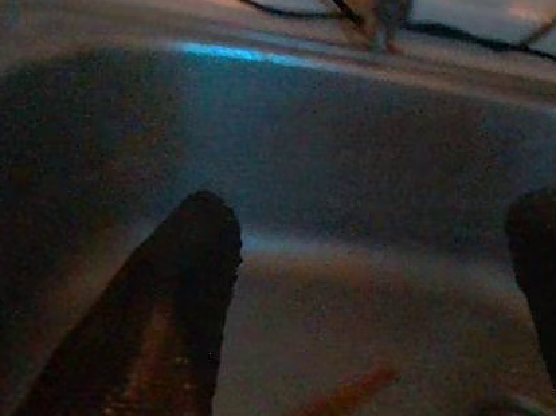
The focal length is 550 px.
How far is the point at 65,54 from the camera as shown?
299 mm

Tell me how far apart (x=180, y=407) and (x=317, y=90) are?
31.4cm

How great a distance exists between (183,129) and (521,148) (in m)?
0.25

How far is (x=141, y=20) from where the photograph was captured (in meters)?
0.34

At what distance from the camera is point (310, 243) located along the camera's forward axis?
0.42m

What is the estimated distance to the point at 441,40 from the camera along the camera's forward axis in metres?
0.43

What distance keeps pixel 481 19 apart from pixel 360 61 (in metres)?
0.15

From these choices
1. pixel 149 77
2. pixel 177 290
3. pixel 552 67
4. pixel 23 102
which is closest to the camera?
pixel 177 290

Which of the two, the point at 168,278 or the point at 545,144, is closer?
the point at 168,278

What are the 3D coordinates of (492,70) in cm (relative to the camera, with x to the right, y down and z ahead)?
(16.6, -10.7, 39.9)

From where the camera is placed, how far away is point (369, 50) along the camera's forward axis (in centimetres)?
37.7

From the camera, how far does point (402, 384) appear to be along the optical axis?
370 millimetres

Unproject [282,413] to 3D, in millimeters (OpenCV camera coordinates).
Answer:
(4, 125, 335)

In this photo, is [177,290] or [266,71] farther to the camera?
[266,71]

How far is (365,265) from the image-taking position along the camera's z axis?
43.1 centimetres

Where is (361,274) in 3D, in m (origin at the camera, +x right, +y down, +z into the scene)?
(0.067, 0.053, 0.428)

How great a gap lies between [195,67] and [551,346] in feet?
0.97

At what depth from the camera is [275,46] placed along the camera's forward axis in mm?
356

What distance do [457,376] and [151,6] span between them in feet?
1.10

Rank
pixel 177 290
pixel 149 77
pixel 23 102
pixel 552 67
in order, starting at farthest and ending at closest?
1. pixel 552 67
2. pixel 149 77
3. pixel 23 102
4. pixel 177 290

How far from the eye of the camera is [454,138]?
1.267ft

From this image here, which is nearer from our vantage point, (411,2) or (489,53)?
(411,2)

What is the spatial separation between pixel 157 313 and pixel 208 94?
297 mm
